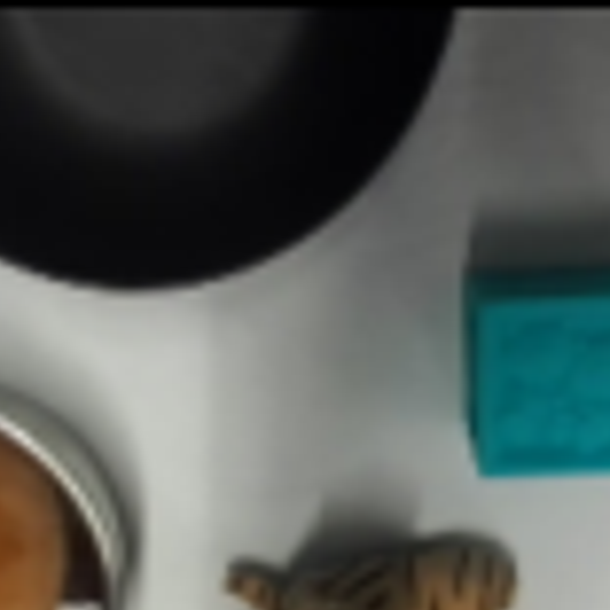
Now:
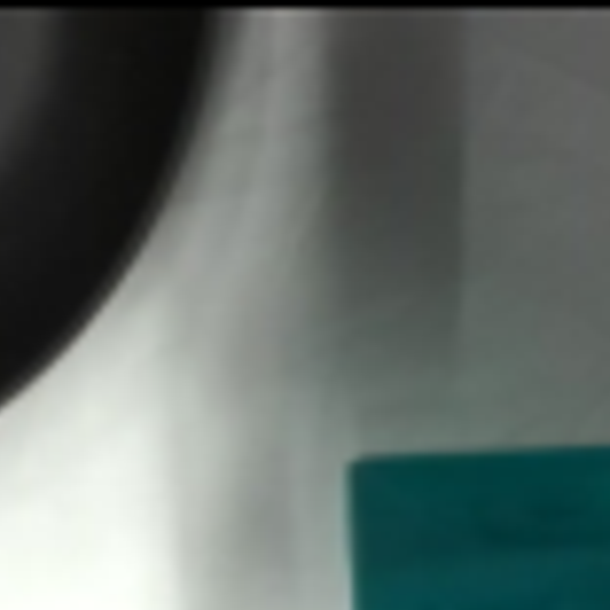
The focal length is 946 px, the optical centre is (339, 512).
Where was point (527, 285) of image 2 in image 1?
[585, 204]
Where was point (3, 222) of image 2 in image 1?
[258, 134]
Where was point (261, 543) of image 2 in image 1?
[392, 362]
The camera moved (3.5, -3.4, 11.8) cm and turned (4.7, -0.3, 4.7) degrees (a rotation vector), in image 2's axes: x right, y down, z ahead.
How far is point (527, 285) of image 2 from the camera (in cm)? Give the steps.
Same point in image 1: (585, 204)
Lens distortion: small
Without the rotation = (585, 204) rotated by (-4.7, 0.3, -4.7) degrees = (562, 269)
Shift in x = 562 − 527 = 35 px
Pixels from centre = 562 − 339 = 223 px
Depth = (focal length × move right − pixels from centre × move ahead) / shift = (946 × 3.5 − 223 × 11.8) / 35 = (3311 − 2631.4) / 35 = 679.6 / 35 = 19.4 cm
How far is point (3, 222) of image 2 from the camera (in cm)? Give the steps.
Same point in image 1: (258, 134)
Lens distortion: small
Without the rotation = (258, 134) rotated by (-4.7, 0.3, -4.7) degrees = (239, 229)
Shift in x = 239 − 3 = 236 px
Pixels from centre = 239 − 339 = -100 px
Depth = (focal length × move right − pixels from centre × move ahead) / shift = (946 × 3.5 − (-100) × 11.8) / 236 = (3311 − (-1180)) / 236 = 4491 / 236 = 19.0 cm
